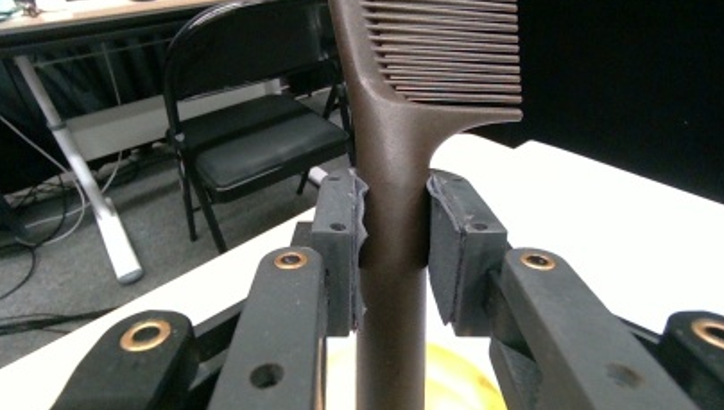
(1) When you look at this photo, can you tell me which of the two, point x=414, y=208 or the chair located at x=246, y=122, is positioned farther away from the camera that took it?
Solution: the chair located at x=246, y=122
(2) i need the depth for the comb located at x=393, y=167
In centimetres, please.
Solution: approximately 9.9 centimetres
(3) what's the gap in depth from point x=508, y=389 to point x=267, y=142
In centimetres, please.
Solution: approximately 93.7 centimetres
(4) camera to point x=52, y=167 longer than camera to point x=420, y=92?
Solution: yes
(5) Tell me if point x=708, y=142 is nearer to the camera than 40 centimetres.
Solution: no
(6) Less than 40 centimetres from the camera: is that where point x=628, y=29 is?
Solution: no
